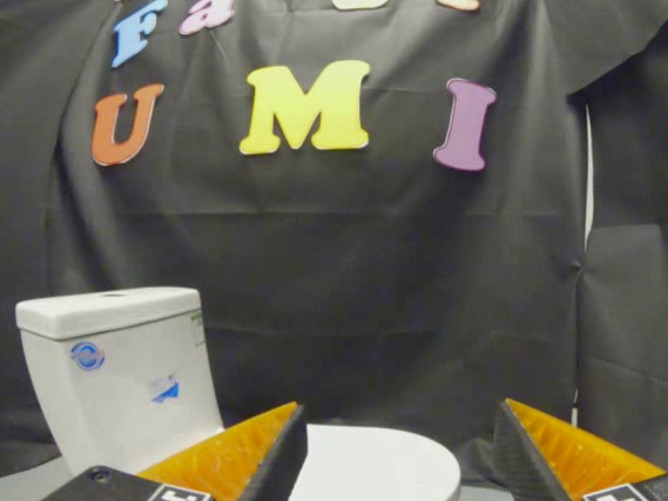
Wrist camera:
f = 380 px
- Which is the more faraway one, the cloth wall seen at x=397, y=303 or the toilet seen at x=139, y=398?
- the cloth wall
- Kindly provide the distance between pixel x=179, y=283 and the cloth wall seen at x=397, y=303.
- about 70.1 centimeters
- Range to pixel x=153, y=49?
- about 108.3 centimeters
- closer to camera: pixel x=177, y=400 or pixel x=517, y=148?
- pixel x=177, y=400
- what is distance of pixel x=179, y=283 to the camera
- about 116.1 centimeters
